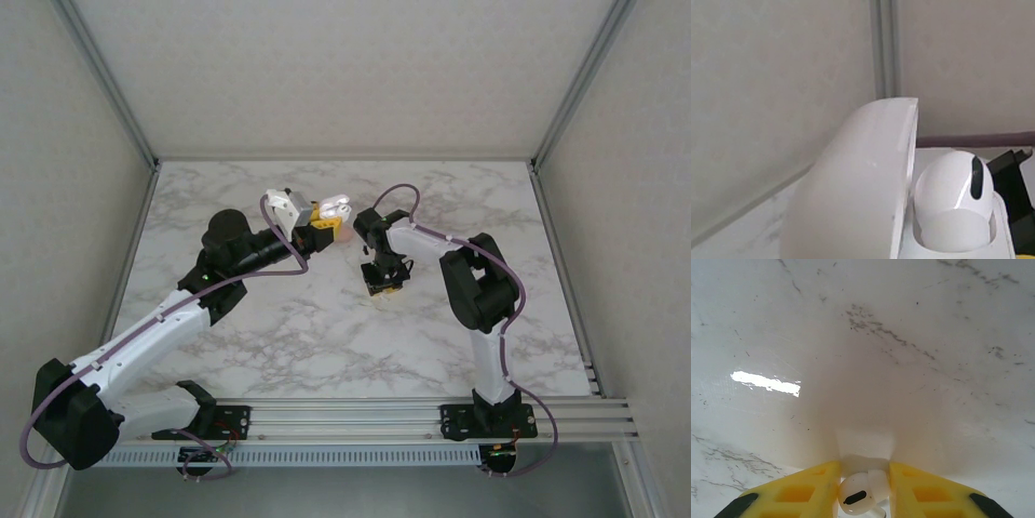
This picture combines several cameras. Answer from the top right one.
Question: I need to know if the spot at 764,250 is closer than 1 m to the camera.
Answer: yes

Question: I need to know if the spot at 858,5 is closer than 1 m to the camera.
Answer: yes

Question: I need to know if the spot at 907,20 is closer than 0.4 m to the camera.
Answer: no

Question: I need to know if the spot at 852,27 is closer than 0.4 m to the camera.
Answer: no

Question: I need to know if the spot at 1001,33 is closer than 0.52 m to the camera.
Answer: no

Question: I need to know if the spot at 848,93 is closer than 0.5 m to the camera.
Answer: no

